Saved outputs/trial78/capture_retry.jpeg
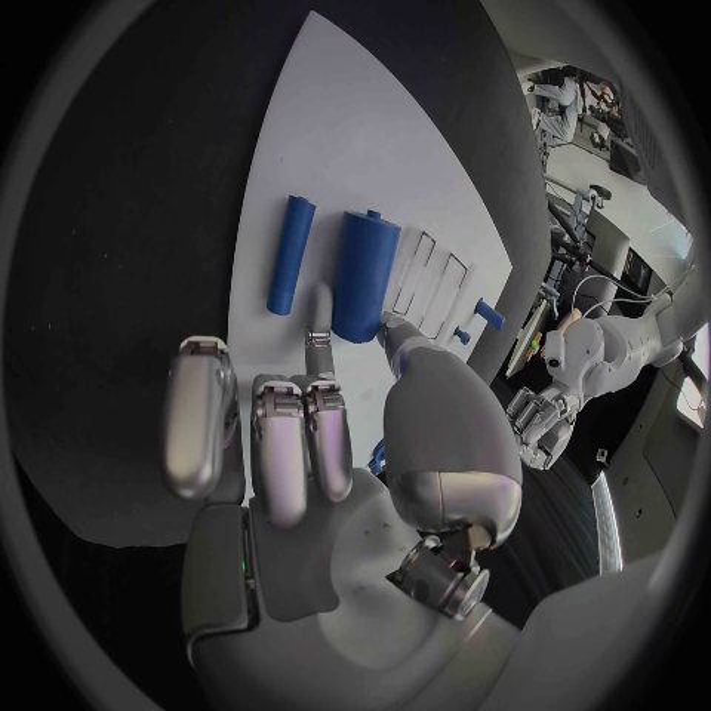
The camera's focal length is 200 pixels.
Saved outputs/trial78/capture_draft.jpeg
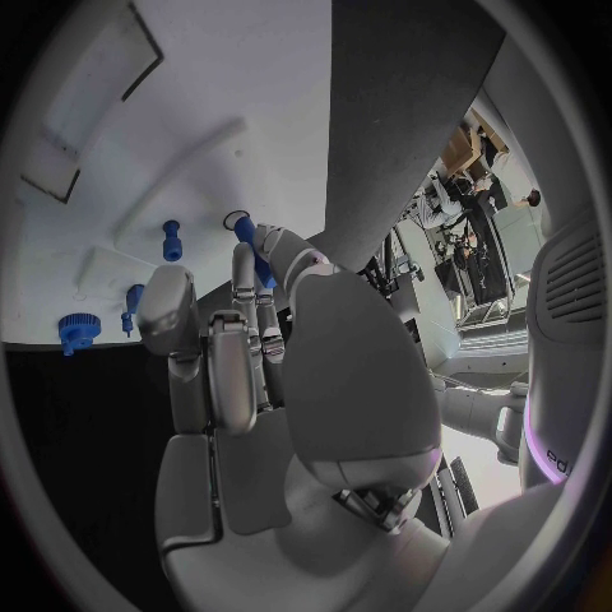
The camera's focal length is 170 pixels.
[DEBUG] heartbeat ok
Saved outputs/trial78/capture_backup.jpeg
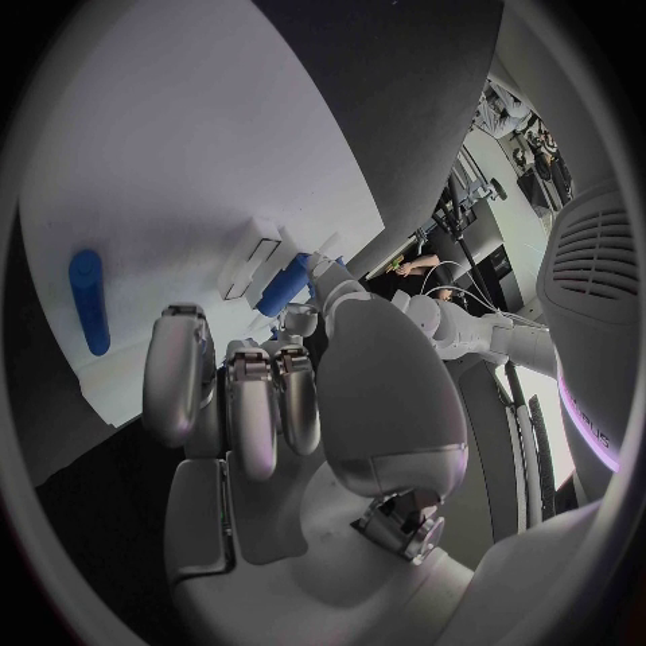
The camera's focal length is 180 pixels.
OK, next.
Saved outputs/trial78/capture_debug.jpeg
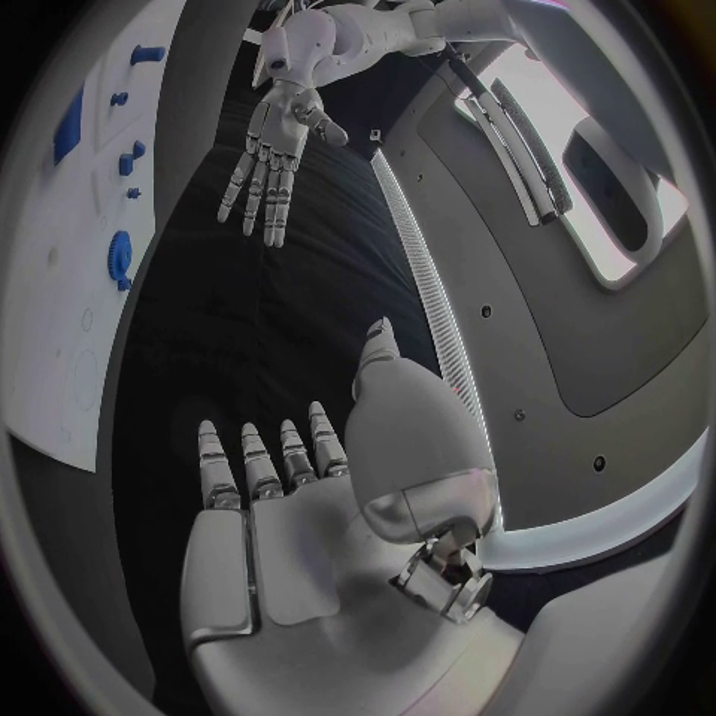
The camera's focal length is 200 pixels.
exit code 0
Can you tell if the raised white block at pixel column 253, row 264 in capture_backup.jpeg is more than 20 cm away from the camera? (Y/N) N
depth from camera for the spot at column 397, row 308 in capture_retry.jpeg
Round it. The depth is 16 cm.
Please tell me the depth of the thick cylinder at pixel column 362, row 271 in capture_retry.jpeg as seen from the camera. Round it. 11 cm or so.
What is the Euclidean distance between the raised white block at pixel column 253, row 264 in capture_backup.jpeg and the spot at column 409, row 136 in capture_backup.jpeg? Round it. It comes to 16 cm.
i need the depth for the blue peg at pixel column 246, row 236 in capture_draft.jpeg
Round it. About 12 cm.
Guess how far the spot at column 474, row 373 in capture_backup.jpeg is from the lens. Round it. 177 cm.
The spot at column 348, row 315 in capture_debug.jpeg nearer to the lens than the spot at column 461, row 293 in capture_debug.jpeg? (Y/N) Y
